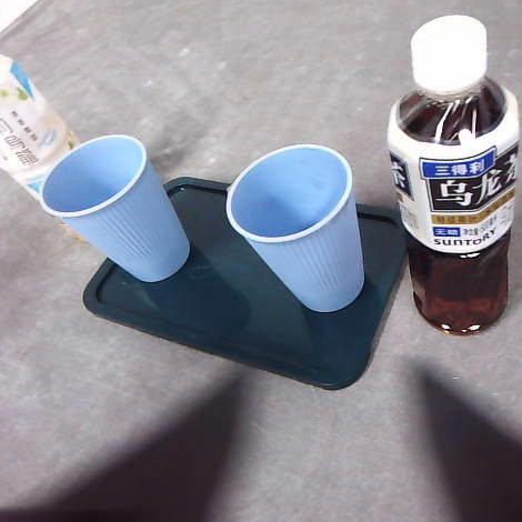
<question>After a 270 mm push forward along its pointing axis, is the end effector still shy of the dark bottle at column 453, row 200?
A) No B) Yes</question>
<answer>A</answer>
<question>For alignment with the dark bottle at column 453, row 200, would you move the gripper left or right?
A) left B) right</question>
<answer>B</answer>
